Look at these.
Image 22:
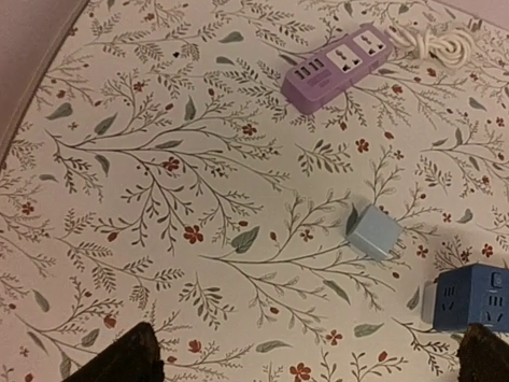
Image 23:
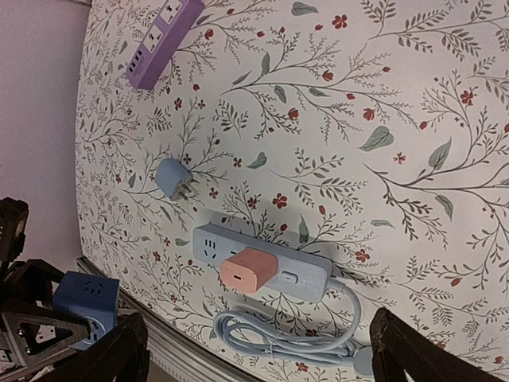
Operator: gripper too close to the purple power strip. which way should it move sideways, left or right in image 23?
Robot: right
